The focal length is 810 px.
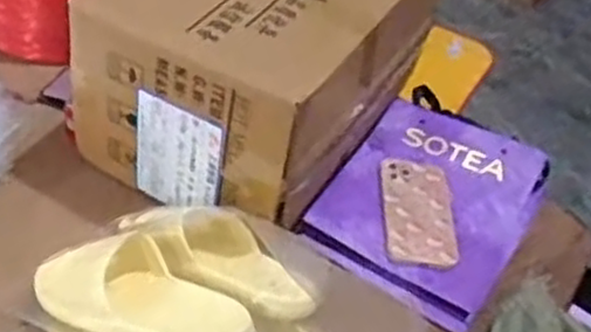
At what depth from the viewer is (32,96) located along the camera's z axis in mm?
1009

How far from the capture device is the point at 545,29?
2.026m

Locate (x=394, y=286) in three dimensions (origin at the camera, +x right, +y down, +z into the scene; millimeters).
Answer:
(105, 130, 903)

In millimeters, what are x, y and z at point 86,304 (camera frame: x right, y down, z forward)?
(-192, 127, 732)

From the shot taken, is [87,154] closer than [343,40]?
No

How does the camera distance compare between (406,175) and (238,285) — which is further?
(406,175)

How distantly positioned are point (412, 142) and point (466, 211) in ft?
0.369

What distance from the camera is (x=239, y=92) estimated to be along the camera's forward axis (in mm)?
768

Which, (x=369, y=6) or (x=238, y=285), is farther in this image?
(x=369, y=6)

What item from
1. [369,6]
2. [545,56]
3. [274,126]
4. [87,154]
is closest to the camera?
[274,126]

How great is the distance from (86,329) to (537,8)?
1.577 m

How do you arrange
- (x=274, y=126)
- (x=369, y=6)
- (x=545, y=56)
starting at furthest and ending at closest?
(x=545, y=56) → (x=369, y=6) → (x=274, y=126)

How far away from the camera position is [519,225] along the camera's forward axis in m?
0.968

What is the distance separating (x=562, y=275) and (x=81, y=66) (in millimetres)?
573

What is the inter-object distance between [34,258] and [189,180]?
183mm

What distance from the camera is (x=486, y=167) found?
3.297ft

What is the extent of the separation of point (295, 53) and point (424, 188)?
0.270m

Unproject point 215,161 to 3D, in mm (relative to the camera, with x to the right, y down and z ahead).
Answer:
(-83, -4, 840)

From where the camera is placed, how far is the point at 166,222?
796 millimetres

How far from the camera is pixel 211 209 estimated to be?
0.849 meters

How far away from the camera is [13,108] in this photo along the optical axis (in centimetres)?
94.2

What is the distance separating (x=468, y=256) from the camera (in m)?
0.931
